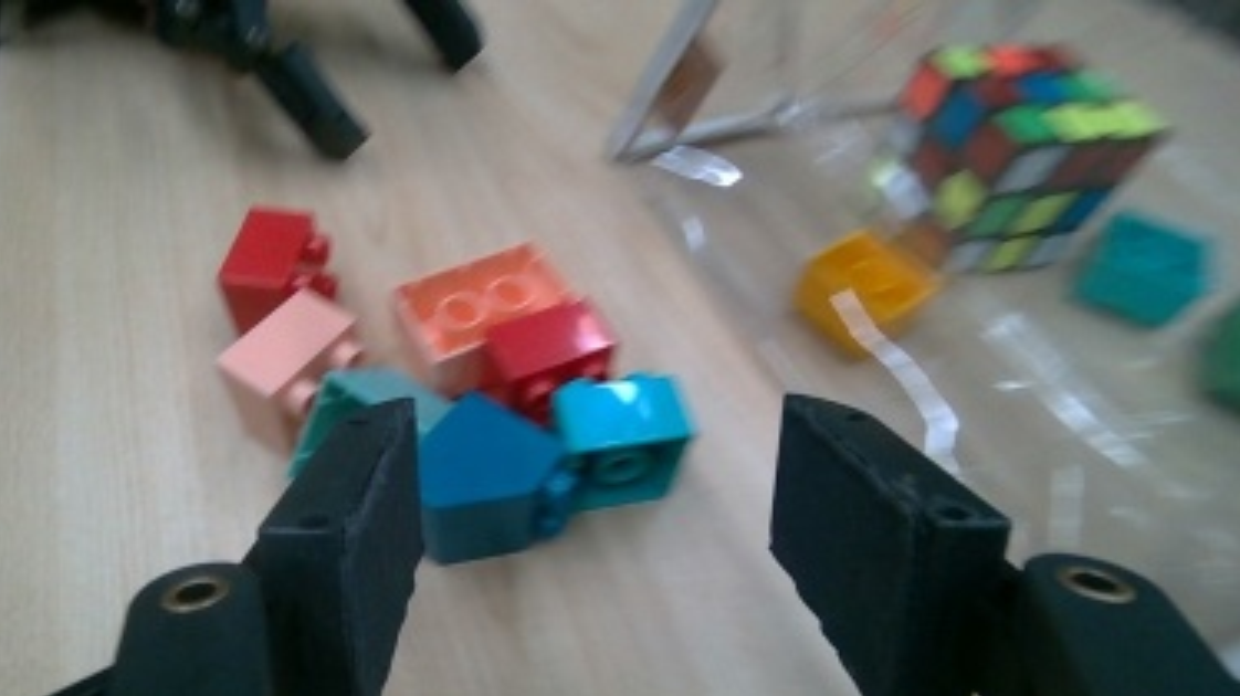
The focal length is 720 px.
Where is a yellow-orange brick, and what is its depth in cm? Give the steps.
Location: (863, 283)
Edges: (820, 253), (901, 327)
Apparent size = sqrt((901 - 820)^2 + (327 - 253)^2) = 110 px
Real size: about 3.4 cm
Distance from the camera = focal length * real size / apparent size = 720 * 3.4 / 110 = 22.3 cm
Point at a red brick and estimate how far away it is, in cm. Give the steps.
Location: (273, 256)
Edges: (219, 281), (327, 238)
Apparent size = sqrt((327 - 219)^2 + (281 - 238)^2) = 116 px
Real size: about 3.3 cm
Distance from the camera = focal length * real size / apparent size = 720 * 3.3 / 116 = 20.5 cm
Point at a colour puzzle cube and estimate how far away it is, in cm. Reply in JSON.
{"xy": [1026, 157], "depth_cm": 22.0}
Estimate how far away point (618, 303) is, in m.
0.244
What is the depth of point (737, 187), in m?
0.285
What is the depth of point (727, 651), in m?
0.178
